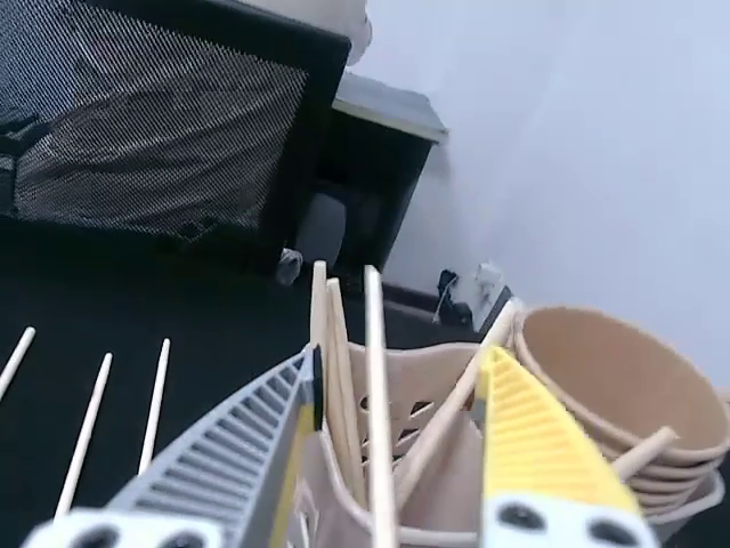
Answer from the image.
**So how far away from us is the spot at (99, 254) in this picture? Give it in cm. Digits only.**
48.3

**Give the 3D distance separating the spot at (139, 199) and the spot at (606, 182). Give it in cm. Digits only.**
94.1

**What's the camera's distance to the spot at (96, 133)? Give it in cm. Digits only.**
49.5

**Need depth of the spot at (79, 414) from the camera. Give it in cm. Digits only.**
32.6

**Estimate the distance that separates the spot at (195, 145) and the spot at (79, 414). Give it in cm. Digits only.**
28.2

